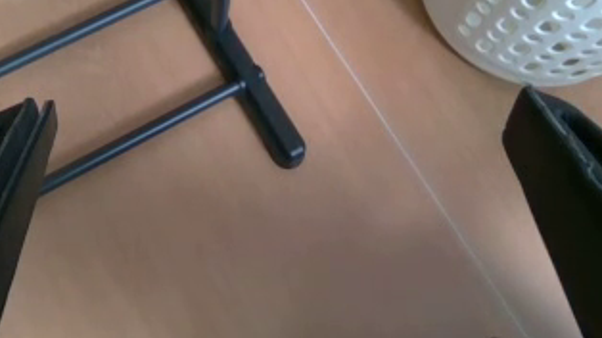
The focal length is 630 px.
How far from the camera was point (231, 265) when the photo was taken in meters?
0.764

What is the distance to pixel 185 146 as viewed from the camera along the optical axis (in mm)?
790

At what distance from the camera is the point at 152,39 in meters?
0.821

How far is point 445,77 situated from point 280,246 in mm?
328

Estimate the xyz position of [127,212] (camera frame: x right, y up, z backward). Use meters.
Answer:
(-0.215, -0.052, -0.758)

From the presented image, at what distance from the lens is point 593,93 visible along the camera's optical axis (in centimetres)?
91.0

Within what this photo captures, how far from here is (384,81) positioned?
862 mm

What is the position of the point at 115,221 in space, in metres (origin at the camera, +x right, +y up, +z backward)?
(-0.228, -0.064, -0.752)

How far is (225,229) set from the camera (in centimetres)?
77.4

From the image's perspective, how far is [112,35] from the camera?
0.813 meters

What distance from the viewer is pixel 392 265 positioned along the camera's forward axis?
79.9 cm

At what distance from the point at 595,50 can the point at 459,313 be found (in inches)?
13.59

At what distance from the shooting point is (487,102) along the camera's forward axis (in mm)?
880

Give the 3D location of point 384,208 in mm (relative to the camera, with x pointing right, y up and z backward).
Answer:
(103, -48, -817)

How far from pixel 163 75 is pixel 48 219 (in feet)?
0.771

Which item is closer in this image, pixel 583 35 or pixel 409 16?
pixel 583 35

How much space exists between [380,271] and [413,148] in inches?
6.63

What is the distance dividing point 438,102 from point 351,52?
0.440ft

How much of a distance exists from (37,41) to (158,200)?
0.273 metres

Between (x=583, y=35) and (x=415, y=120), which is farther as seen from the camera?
(x=415, y=120)
